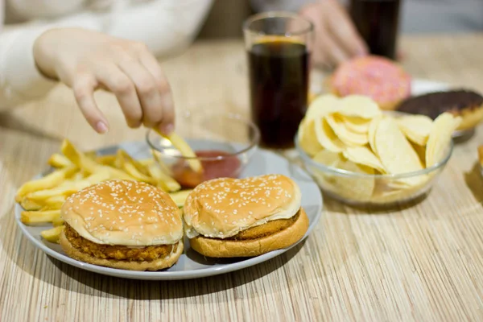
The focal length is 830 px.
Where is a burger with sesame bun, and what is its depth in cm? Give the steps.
Location: (245, 216)
Opposite edges: (185, 223), (303, 210)
Span in pixels = sqrt((303 - 185)^2 + (223 - 210)^2) = 119 px
Actual span: about 10.0 cm
Depth = focal length * actual span / span in pixels = 830 * 10.0 / 119 = 69.7 cm
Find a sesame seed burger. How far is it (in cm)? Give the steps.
Location: (122, 227)
Opposite edges: (63, 217), (182, 233)
Span in pixels = sqrt((182 - 63)^2 + (233 - 217)^2) = 120 px
Actual span: about 9.9 cm
Depth = focal length * actual span / span in pixels = 830 * 9.9 / 120 = 68.5 cm
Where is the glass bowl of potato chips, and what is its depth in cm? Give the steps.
Location: (373, 150)
Opposite edges: (295, 140), (448, 159)
Span in pixels = sqrt((448 - 295)^2 + (159 - 140)^2) = 154 px
Actual span: about 14.9 cm
Depth = focal length * actual span / span in pixels = 830 * 14.9 / 154 = 80.3 cm
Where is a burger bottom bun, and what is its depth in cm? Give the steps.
Location: (120, 263)
Opposite edges: (62, 249), (173, 263)
Span in pixels = sqrt((173 - 62)^2 + (263 - 249)^2) = 112 px
Actual span: about 9.2 cm
Depth = focal length * actual span / span in pixels = 830 * 9.2 / 112 = 68.2 cm
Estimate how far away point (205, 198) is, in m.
0.71
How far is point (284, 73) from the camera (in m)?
0.91
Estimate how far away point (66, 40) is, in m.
0.85
